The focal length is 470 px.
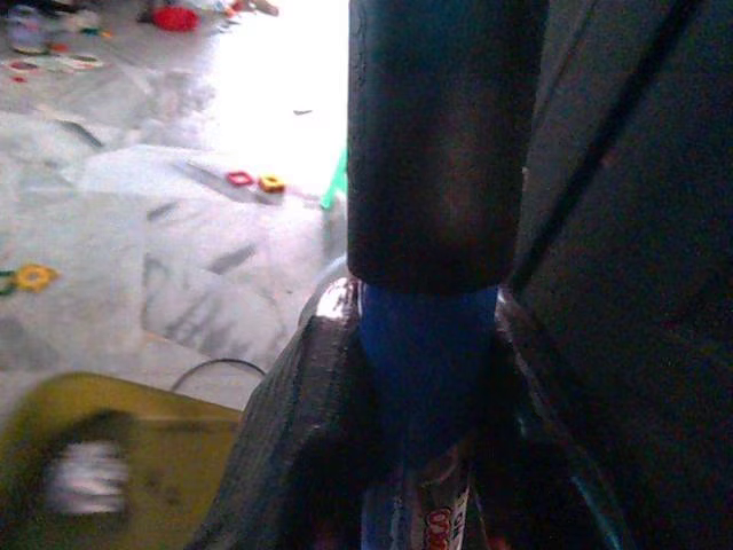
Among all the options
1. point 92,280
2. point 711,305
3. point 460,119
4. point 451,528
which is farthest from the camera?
point 92,280

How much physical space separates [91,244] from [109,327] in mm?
272

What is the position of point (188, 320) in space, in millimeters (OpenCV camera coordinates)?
(-382, 115, 1002)

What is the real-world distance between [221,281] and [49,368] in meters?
0.379

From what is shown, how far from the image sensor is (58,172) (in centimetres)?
128.4

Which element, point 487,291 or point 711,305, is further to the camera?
point 711,305

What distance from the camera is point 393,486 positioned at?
7.3 cm

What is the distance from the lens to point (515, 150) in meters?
0.060

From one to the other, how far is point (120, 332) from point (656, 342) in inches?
36.31

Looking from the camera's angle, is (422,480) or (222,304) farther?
(222,304)

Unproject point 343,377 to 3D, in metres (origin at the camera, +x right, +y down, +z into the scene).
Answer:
(-0.003, 0.015, 0.061)

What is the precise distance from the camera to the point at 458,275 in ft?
0.198

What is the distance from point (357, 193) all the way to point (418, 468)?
4.4 centimetres

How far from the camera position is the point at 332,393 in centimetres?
5.8

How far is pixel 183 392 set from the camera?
0.873m

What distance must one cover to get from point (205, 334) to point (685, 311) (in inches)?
33.77

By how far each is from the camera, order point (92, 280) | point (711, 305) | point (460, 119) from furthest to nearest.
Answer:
point (92, 280), point (711, 305), point (460, 119)

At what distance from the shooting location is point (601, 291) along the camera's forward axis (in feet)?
1.366

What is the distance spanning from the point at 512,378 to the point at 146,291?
109.5 centimetres

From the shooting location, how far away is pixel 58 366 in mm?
860

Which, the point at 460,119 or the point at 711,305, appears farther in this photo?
the point at 711,305

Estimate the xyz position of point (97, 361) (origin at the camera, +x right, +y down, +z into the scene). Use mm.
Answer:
(-509, 180, 883)

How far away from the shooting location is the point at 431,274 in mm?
60
